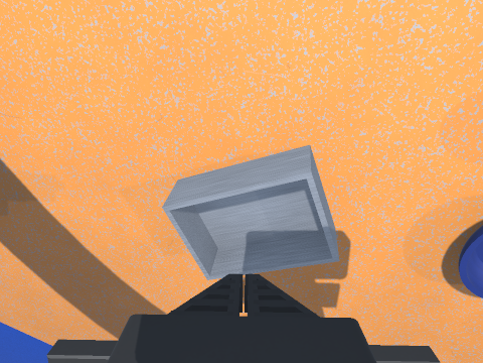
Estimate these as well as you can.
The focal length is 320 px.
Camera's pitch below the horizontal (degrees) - 55 degrees
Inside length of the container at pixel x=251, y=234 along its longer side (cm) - 9.4 cm
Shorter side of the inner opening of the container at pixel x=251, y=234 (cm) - 6.6 cm
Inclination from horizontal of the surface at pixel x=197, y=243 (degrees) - 90 degrees
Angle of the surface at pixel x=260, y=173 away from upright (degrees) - 0 degrees
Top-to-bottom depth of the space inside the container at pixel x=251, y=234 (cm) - 3.0 cm
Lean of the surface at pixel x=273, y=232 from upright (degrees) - 89 degrees
